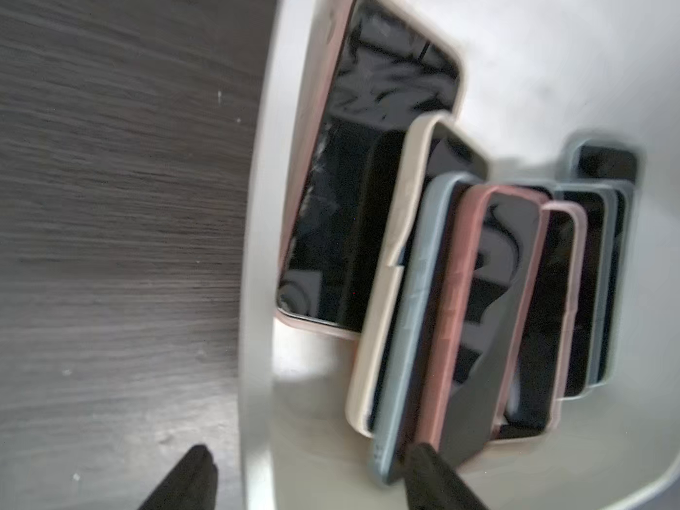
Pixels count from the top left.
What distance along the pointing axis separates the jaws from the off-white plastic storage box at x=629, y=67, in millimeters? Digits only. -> 192
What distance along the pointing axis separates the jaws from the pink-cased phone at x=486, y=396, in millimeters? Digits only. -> 73
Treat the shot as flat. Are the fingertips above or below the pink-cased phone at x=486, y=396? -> below
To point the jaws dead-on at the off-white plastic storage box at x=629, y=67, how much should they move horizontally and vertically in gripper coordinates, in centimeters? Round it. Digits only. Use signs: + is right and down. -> (22, -11)
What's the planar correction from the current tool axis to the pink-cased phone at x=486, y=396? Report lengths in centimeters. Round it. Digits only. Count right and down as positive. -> (10, 5)
